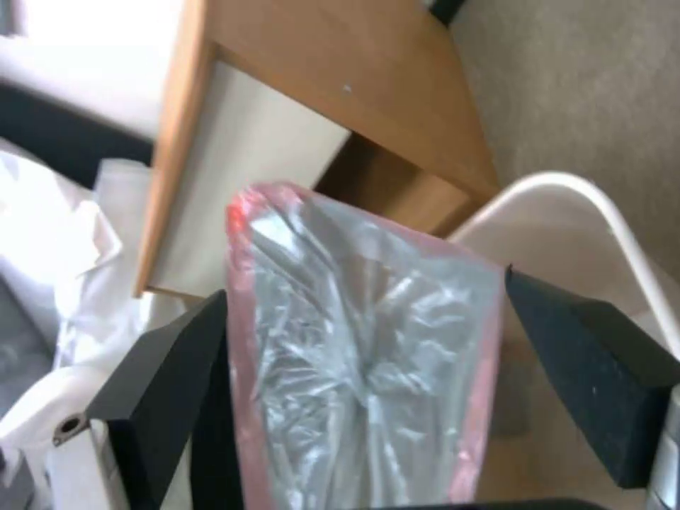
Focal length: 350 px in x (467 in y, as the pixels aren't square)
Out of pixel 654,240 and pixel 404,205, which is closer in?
Pixel 654,240
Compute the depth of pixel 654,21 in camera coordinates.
Roughly 40.1 cm
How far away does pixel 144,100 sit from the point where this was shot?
Roughly 71.7 cm
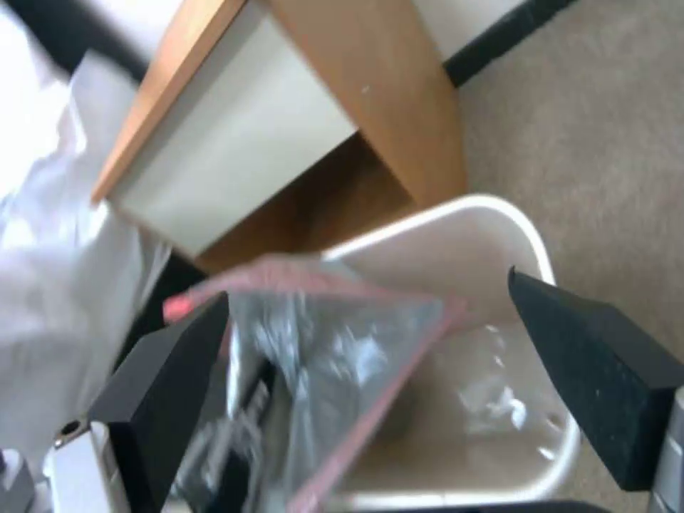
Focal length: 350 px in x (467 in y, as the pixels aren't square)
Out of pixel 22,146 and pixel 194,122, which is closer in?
Pixel 194,122
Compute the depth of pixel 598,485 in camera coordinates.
Roughly 37.4 cm
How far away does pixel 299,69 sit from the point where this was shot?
Roughly 35.0 cm
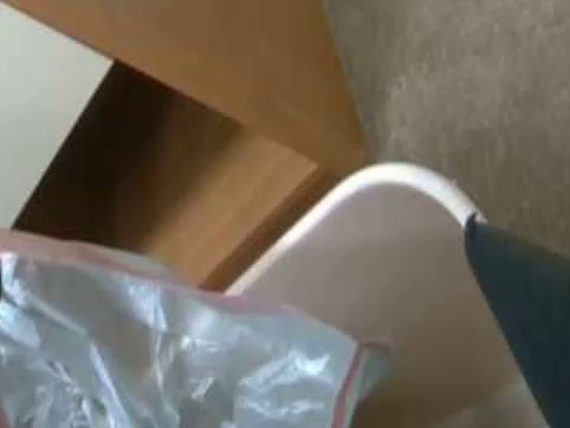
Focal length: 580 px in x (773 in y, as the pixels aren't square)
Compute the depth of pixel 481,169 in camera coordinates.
Roughly 50.9 cm
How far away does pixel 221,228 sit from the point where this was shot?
Roughly 58.0 cm
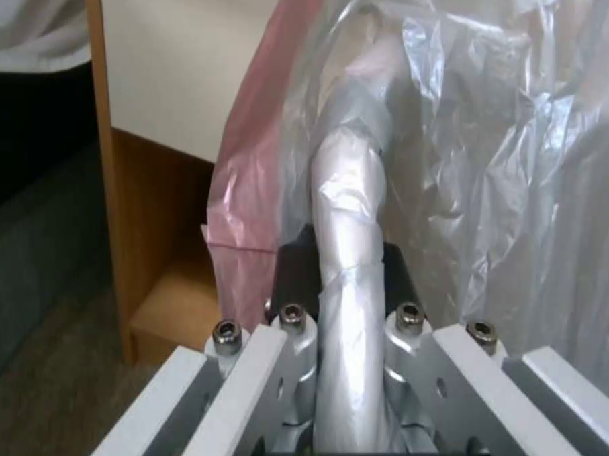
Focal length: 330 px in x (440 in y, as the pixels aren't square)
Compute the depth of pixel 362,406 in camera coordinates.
Roughly 8.9 cm
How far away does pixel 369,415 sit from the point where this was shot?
Roughly 8.9 cm
